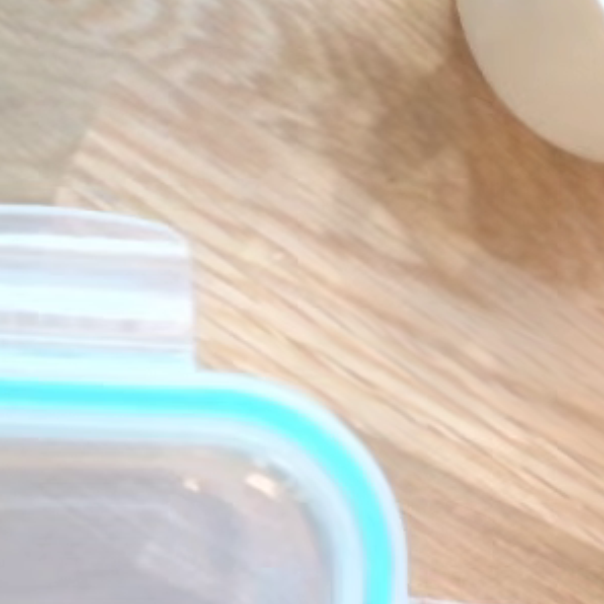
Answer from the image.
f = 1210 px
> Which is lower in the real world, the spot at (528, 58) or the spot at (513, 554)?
The spot at (513, 554) is lower.
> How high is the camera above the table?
It's 10.7 inches up.
